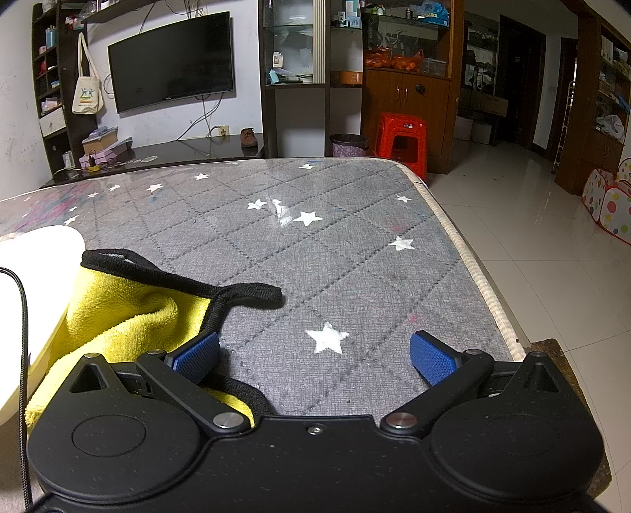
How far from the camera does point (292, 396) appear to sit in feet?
0.42

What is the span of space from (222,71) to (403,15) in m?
1.39

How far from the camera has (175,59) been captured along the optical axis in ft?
5.22

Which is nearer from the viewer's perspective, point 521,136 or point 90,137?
point 90,137

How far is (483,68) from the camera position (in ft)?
9.42

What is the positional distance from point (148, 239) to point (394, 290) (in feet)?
0.69

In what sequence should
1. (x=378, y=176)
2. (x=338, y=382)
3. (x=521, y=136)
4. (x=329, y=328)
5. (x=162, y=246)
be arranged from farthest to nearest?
(x=521, y=136)
(x=378, y=176)
(x=162, y=246)
(x=329, y=328)
(x=338, y=382)

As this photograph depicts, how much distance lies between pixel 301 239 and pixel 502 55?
473.5 cm

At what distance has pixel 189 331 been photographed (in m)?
0.16

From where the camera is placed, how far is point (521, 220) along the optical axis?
1746mm

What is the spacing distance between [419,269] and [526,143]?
4.93 metres

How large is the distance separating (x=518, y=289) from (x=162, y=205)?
152.2cm

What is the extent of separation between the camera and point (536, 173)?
8.639ft

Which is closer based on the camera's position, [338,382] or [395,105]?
[338,382]

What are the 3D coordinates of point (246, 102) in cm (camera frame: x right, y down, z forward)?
(-51.0, -115.3, 188.1)

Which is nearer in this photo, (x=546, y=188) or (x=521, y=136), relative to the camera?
(x=546, y=188)

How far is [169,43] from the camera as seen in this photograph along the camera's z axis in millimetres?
1499

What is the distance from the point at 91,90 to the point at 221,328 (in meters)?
2.66

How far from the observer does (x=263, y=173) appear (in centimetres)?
34.8

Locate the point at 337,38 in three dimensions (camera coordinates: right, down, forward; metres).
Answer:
(0.138, -1.462, 1.534)

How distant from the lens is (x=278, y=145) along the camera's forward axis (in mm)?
1976

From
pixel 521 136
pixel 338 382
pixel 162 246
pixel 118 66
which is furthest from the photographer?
pixel 521 136

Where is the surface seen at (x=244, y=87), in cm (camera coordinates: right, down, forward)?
(-52.2, -124.3, 181.6)
